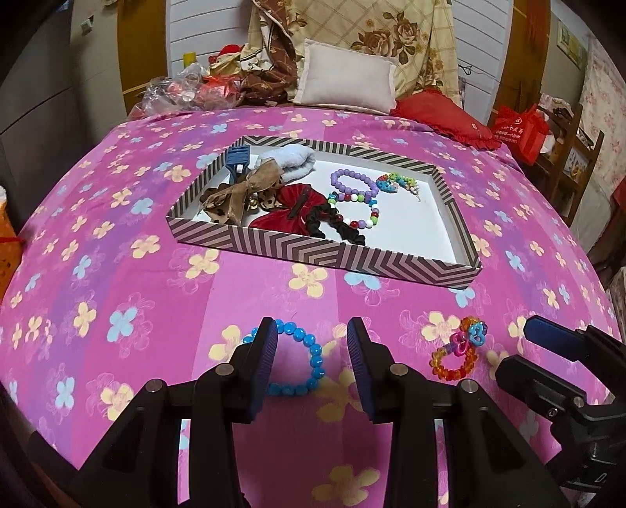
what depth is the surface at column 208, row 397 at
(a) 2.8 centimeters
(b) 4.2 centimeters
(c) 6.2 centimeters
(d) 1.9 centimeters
(c) 6.2 centimeters
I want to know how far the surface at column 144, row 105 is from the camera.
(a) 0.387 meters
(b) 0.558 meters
(b) 0.558 meters
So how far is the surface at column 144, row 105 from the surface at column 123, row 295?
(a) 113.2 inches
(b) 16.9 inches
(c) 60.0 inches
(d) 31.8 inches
(d) 31.8 inches
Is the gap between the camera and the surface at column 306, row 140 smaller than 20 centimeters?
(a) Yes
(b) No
(b) No
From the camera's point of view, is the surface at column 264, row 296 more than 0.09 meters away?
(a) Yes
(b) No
(a) Yes
